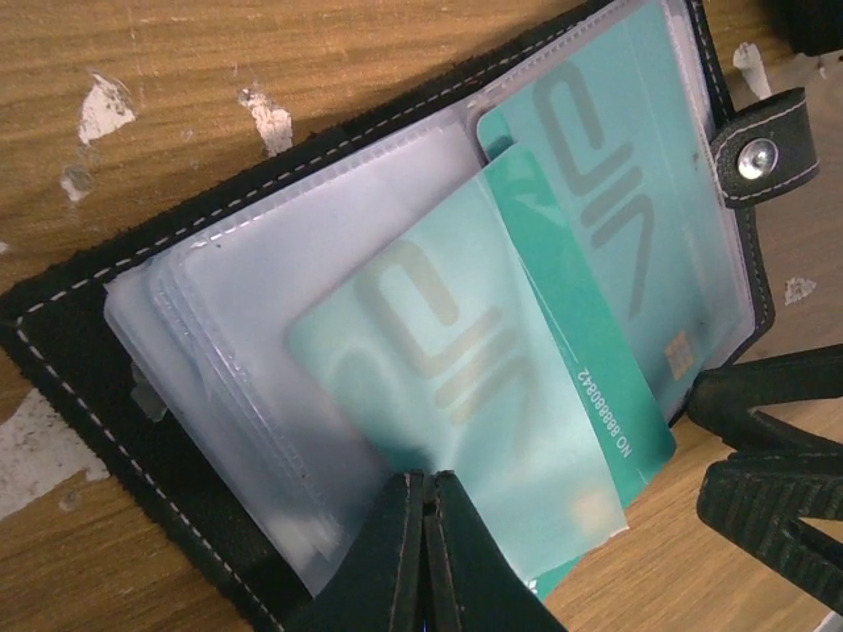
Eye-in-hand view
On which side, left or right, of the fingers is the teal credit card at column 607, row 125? right
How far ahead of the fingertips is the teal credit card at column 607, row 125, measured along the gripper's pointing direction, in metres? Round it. 0.04
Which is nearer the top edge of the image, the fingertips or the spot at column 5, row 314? the spot at column 5, row 314
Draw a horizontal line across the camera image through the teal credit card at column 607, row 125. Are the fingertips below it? yes
